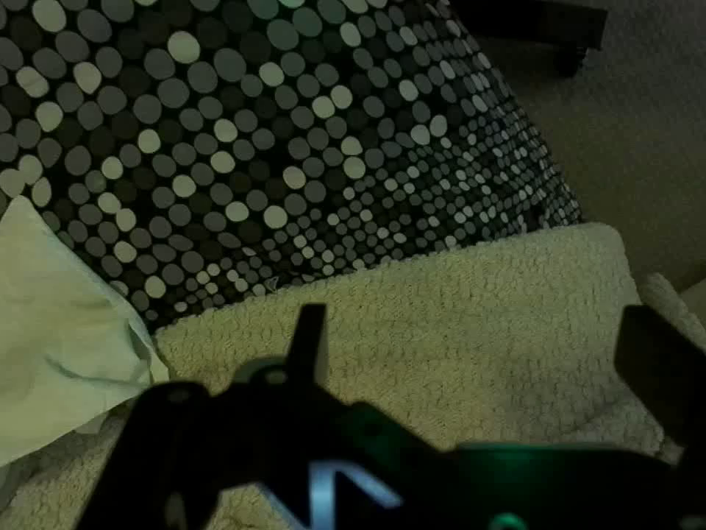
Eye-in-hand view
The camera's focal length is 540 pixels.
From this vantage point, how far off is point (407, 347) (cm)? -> Around 50.8 centimetres
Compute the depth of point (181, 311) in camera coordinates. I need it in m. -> Around 0.548 metres
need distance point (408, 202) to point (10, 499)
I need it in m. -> Around 0.486 metres
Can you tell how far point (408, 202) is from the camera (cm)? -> Around 54.1 centimetres
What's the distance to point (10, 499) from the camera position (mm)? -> Around 535 millimetres
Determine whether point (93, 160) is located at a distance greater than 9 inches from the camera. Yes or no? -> Yes
